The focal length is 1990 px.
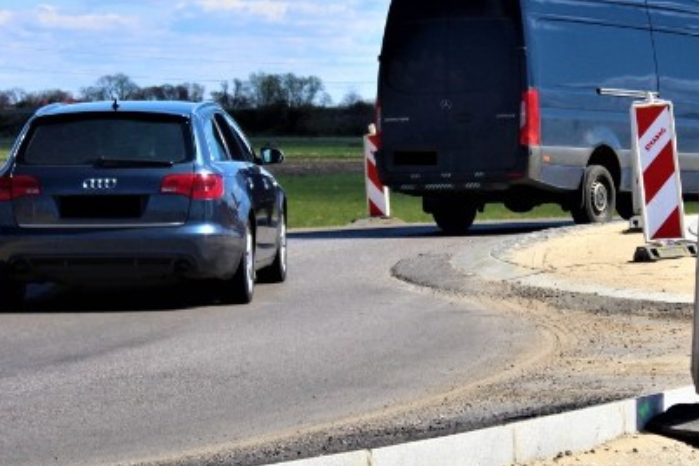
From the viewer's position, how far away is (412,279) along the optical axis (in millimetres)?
18225

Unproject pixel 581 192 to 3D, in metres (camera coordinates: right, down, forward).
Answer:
(2.84, -0.50, 24.25)

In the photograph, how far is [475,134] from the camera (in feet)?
77.4

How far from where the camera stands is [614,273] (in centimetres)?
1723

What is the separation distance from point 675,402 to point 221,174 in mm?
7491

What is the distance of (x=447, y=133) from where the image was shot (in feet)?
77.8

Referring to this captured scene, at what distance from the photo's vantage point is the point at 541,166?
23.5m

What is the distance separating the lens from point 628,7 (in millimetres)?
25433

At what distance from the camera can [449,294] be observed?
17020mm

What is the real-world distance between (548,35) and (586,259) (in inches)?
232

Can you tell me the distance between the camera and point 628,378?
11087mm

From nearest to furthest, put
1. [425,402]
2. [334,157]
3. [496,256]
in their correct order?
[425,402], [496,256], [334,157]

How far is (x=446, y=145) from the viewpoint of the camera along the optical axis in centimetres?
2372

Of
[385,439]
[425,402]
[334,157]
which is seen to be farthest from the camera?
[334,157]

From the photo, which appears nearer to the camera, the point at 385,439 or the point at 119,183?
the point at 385,439

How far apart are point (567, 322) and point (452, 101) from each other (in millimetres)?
9263

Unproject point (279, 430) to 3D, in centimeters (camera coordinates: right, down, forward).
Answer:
(-34, 96, 970)

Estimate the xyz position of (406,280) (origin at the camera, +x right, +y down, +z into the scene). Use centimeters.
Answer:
(52, 44, 1818)

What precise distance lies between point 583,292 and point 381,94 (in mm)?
8269

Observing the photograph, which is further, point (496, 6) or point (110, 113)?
point (496, 6)

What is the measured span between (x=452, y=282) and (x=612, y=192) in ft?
24.9

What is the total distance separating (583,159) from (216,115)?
27.5 feet

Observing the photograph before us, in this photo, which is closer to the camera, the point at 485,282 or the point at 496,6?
the point at 485,282
